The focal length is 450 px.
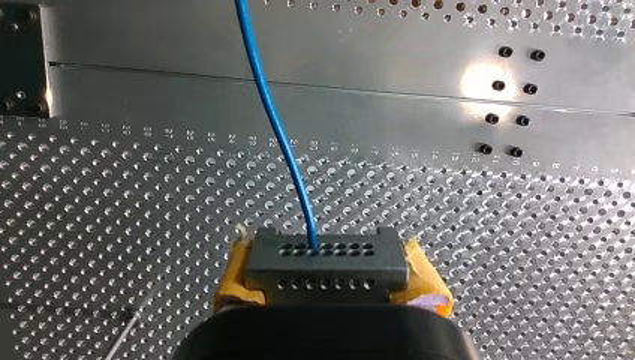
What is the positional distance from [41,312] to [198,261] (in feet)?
0.605

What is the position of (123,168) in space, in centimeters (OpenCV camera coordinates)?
(-19.2, -2.3, 44.4)

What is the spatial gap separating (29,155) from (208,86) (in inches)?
7.47

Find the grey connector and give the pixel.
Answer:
(325, 264)

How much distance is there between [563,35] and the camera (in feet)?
1.343

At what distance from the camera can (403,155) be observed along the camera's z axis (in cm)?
44.2

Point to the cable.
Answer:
[277,119]

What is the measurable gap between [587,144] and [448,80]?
154 millimetres

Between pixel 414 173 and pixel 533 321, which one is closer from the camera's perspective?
pixel 414 173

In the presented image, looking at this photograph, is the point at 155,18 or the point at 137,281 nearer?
the point at 155,18

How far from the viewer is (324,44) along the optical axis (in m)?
0.409

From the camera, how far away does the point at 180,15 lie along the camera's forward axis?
401 millimetres

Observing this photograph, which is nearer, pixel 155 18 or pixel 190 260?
pixel 155 18

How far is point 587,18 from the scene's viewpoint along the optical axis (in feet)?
1.329

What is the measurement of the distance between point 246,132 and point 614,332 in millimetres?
462

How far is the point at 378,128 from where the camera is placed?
0.434m

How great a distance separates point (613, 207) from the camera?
0.461 meters

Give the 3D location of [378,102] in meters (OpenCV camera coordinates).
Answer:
(0.056, -0.085, 0.426)

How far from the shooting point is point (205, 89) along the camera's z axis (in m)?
0.421
